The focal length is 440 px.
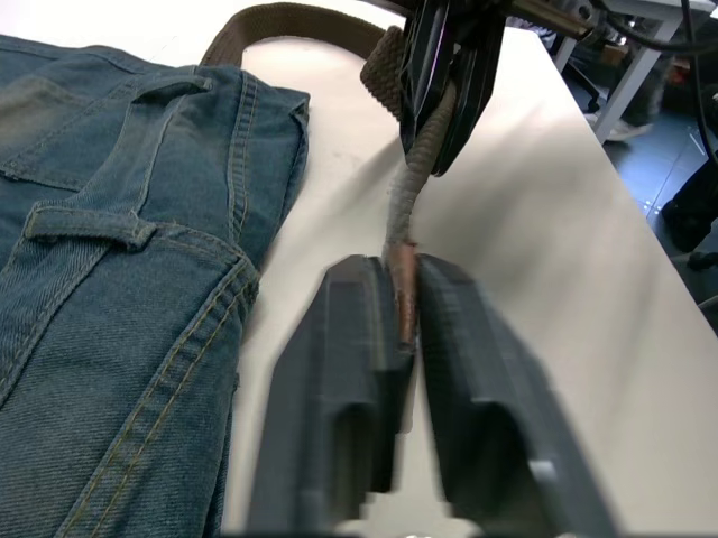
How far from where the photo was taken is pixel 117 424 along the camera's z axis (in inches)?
5.34

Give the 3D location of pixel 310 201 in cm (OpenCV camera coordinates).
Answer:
(-2.8, -4.0, 26.5)

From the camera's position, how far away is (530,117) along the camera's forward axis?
396 mm

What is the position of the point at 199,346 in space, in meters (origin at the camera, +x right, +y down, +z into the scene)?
(-0.056, 0.028, 0.158)

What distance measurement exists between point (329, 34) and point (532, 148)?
0.778 feet

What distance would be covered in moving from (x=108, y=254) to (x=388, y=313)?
0.141 metres

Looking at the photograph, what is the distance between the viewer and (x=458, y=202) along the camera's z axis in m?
0.285

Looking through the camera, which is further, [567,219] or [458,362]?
[567,219]

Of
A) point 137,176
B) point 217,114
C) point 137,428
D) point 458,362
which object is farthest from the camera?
point 217,114

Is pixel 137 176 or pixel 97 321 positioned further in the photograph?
pixel 137 176

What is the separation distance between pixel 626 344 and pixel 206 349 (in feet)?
0.656

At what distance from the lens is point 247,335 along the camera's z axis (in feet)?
0.633

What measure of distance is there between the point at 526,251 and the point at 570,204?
7.3 centimetres

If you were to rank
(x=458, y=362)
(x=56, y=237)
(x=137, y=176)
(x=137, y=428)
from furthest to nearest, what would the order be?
(x=137, y=176) → (x=56, y=237) → (x=137, y=428) → (x=458, y=362)

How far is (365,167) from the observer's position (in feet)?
0.982

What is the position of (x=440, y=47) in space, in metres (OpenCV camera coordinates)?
(0.031, -0.081, 0.161)

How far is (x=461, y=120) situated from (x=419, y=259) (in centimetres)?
9.9

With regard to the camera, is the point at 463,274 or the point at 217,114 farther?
the point at 217,114

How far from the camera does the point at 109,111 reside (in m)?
0.292

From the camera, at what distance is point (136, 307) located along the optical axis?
15.8 centimetres

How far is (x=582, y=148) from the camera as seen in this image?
1.202ft

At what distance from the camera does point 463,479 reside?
6.7cm
